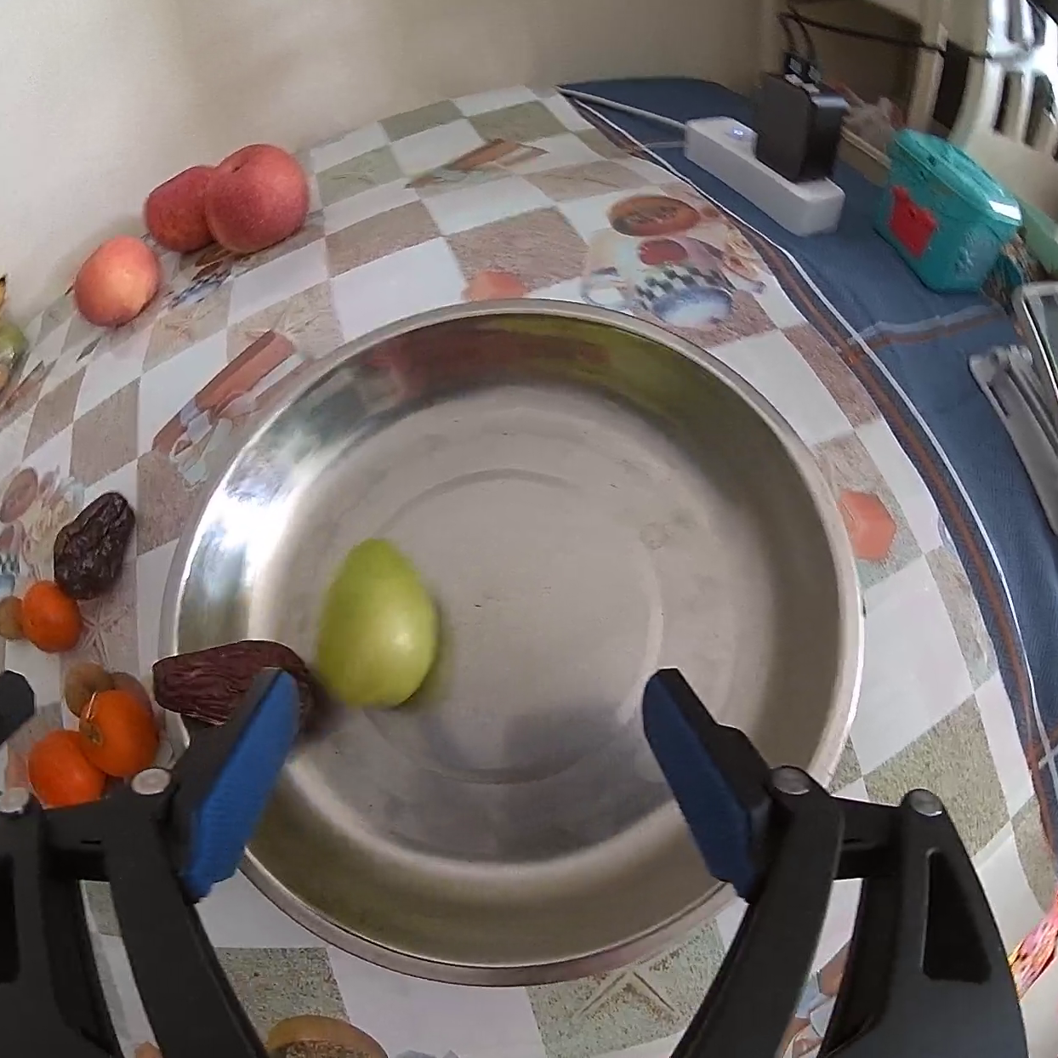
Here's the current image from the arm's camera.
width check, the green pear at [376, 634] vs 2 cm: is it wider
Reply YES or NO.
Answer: YES
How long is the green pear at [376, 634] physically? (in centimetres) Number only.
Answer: 5.4
